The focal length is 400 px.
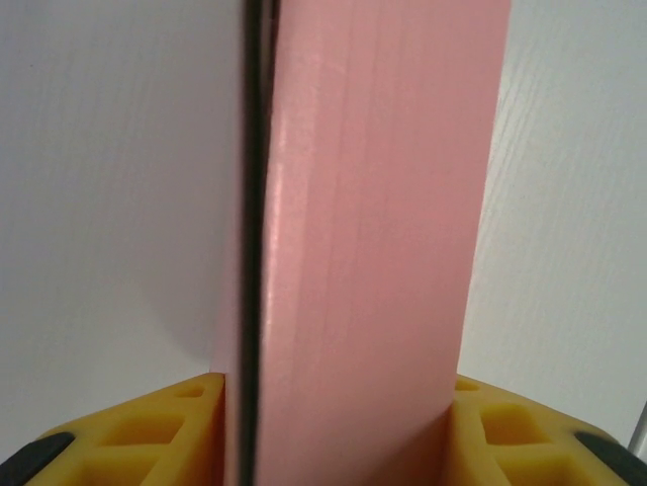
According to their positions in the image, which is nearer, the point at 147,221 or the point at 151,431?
the point at 151,431

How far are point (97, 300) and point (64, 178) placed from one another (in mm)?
50

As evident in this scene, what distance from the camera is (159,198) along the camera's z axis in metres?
0.161

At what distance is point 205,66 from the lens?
6.22 inches

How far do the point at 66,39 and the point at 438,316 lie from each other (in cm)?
17.0

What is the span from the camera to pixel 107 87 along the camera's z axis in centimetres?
15.4

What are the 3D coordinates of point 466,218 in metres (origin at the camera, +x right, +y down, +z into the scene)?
(0.024, -0.004, 0.064)

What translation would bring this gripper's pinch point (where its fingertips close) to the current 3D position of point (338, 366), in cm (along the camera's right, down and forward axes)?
(0.1, -1.6, -3.3)

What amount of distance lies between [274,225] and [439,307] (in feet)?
0.100

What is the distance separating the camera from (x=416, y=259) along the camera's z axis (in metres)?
0.062

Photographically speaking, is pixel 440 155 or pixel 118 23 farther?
pixel 118 23

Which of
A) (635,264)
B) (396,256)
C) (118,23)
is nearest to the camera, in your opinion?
(396,256)

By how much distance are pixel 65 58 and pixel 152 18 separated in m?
0.036

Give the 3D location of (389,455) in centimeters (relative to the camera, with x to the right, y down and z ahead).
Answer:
(1.1, 3.5, 6.5)

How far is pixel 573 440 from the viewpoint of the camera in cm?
6.1

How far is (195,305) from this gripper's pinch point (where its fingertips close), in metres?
0.092

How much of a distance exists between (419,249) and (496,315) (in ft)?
0.487

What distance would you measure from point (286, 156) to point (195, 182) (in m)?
0.118

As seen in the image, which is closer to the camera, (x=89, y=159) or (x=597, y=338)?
(x=89, y=159)

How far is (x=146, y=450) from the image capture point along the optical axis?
5.9 centimetres

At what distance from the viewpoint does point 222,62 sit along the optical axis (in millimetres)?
159

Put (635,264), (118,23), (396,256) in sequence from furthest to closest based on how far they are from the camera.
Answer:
1. (635,264)
2. (118,23)
3. (396,256)

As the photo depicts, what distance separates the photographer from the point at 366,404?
0.206 feet

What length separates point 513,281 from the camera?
0.619ft

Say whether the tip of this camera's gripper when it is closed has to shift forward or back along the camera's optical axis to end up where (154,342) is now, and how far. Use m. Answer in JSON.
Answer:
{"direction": "forward", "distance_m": 0.073}

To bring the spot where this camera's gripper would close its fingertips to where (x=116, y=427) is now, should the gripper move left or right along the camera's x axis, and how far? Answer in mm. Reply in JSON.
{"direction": "left", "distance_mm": 36}

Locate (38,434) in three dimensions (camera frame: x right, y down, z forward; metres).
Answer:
(-0.117, 0.080, 0.163)
